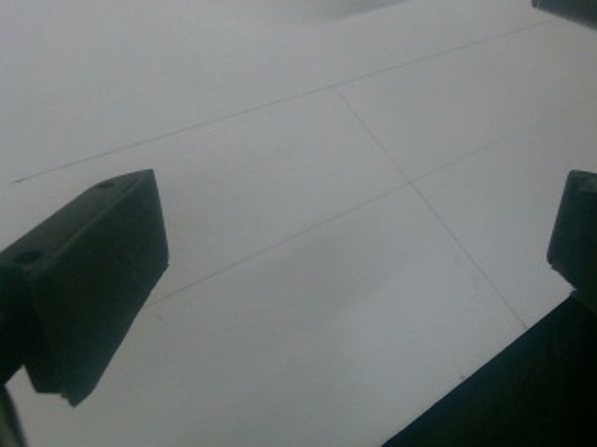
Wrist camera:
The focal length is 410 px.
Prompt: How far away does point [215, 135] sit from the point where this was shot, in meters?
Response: Depth: 0.250 m.

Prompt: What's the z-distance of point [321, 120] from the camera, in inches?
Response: 10.6 in or so.

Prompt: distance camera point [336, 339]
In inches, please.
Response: Point [336, 339] sits about 7.7 in away.

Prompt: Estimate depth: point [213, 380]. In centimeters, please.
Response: I'd estimate 18.1 cm.

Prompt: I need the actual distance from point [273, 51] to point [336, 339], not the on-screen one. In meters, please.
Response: Roughly 0.212 m.

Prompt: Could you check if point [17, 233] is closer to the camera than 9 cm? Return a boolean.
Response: false

